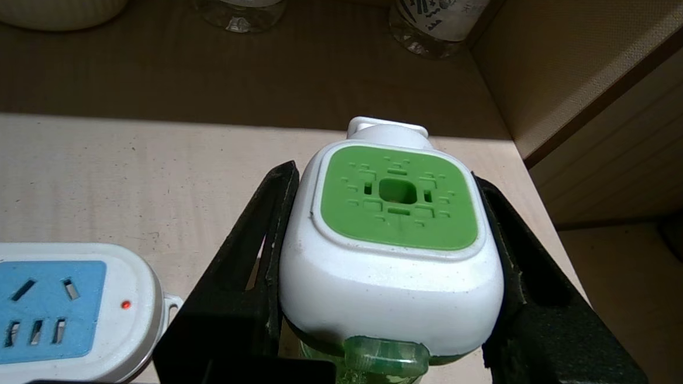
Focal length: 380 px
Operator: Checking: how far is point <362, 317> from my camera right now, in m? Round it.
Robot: Maybe 0.07 m.
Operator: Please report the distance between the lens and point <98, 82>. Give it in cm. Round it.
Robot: Somewhere near 22 cm.
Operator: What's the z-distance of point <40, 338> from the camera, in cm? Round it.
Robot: 13 cm or so.
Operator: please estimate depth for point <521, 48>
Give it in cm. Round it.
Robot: About 30 cm from the camera.
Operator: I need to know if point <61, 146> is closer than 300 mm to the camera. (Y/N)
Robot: Y
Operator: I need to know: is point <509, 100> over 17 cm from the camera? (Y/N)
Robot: Y
